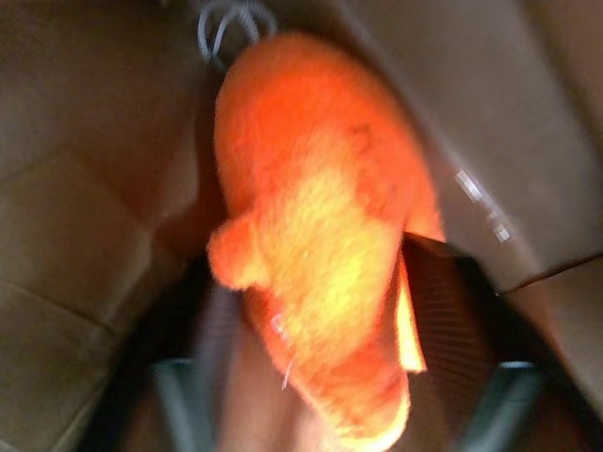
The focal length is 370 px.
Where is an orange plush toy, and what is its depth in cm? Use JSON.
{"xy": [320, 246], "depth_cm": 7.9}
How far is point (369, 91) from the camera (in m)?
0.097
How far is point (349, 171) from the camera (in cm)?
8.1
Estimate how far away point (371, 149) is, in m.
0.086
